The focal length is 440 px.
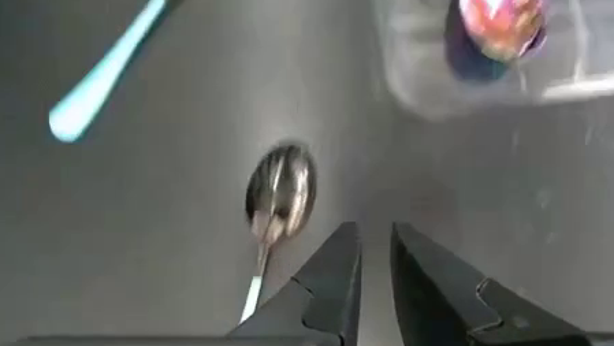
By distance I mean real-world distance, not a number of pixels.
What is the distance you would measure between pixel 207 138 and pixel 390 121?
10.1 centimetres

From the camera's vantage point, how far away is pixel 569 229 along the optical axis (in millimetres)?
229

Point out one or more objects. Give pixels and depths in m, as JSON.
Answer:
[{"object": "dark-bowled spoon", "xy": [278, 193], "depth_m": 0.243}]

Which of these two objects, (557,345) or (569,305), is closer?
(557,345)

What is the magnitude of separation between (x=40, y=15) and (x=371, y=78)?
192 millimetres

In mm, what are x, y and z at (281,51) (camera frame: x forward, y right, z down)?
(249, -14, -68)

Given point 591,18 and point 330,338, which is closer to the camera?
point 330,338

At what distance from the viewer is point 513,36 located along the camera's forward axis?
0.206 m

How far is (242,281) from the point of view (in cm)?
24.5

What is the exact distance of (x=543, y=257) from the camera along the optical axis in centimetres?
22.9

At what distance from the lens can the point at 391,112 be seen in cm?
24.1

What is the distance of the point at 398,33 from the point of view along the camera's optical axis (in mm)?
243

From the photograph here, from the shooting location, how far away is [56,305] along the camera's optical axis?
0.254 metres

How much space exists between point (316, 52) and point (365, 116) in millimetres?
45

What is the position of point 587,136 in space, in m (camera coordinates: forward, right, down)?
(0.230, 0.153, -0.020)

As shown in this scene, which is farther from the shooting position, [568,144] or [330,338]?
[568,144]

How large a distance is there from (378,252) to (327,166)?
5.4 cm

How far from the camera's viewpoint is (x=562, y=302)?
0.745ft
